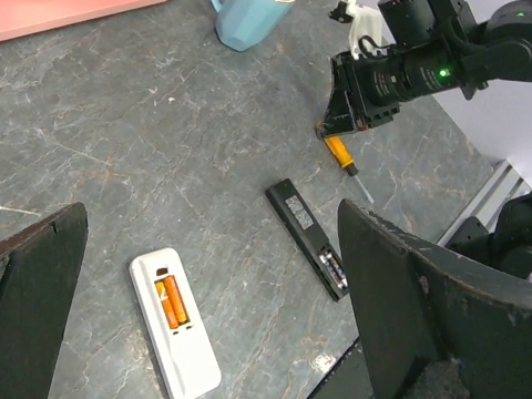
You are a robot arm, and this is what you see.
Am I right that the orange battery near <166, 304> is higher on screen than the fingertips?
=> No.
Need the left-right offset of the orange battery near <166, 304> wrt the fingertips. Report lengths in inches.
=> Left 1.7 in.
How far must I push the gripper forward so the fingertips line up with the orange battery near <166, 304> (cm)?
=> 6.8 cm.
